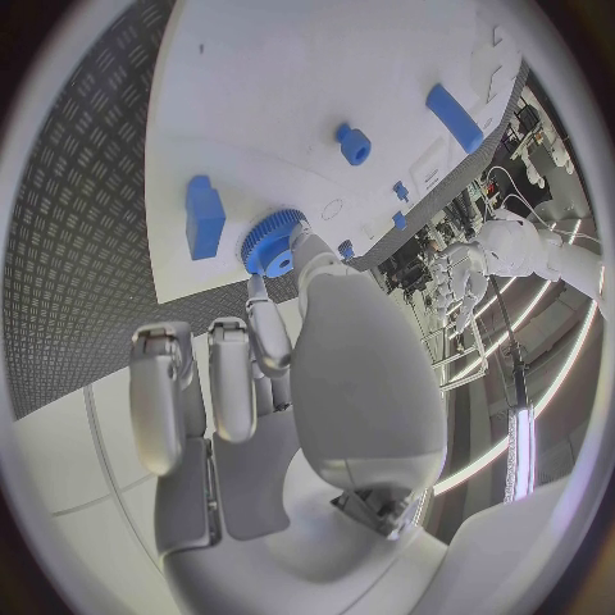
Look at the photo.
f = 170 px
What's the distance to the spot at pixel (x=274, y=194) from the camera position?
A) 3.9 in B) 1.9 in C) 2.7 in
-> A
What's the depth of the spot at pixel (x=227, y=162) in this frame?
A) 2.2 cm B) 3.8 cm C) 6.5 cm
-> C
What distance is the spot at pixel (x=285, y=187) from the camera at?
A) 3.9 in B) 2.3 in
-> A
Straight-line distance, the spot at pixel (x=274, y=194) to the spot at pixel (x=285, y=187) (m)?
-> 0.007 m
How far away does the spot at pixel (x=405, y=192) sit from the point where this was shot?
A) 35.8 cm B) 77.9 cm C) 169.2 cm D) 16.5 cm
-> D
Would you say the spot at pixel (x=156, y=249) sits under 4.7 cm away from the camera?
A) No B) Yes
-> A
